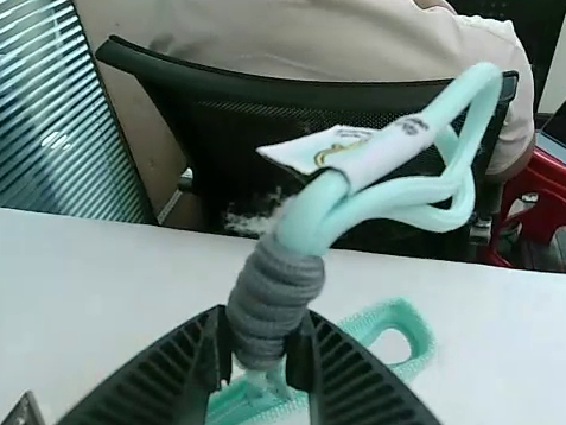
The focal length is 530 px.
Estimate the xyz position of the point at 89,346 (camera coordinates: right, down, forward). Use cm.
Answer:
(-19.3, 13.4, 53.0)

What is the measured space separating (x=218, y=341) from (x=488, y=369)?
414mm

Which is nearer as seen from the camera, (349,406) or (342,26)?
(349,406)

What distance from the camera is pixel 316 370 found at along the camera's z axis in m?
0.113

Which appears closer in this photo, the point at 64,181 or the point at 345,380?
the point at 345,380

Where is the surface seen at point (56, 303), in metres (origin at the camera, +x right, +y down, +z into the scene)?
(-0.248, 0.099, 0.582)

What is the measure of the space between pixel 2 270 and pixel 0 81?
2.075 feet

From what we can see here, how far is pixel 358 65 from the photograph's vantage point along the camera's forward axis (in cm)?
59.8

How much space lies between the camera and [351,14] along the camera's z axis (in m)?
0.589

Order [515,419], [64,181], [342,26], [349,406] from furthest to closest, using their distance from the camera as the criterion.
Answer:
1. [64,181]
2. [342,26]
3. [515,419]
4. [349,406]

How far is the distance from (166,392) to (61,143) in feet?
4.276

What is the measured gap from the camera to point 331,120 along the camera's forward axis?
59.3 cm

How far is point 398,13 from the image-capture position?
1.895ft

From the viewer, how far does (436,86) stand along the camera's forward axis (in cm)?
55.5

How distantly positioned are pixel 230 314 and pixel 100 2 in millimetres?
1331

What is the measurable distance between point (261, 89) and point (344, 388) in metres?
0.518

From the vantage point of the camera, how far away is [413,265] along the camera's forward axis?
58.5cm

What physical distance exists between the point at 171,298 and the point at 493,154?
470 millimetres

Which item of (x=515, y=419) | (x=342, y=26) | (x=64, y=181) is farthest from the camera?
(x=64, y=181)

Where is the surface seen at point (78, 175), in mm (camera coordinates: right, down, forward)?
(-514, -94, 1353)

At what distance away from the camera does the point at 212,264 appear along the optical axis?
0.613 metres

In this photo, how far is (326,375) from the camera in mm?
110

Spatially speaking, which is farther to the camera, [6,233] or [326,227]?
[6,233]
